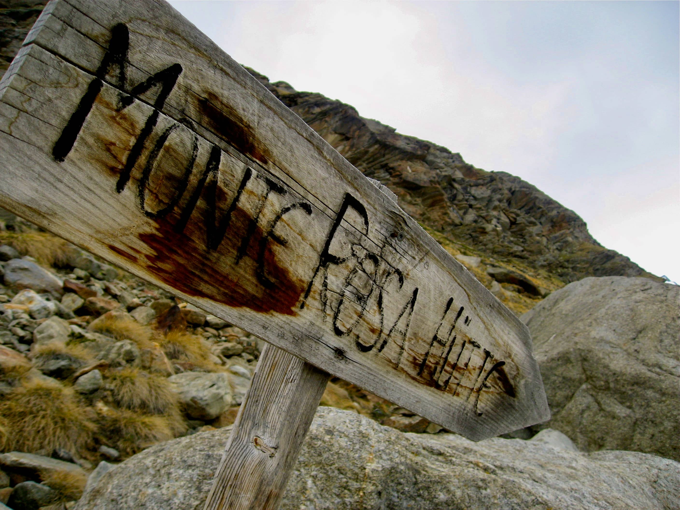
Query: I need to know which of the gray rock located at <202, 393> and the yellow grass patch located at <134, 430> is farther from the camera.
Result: The gray rock.
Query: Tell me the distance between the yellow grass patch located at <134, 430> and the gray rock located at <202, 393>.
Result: About 45.2 cm.
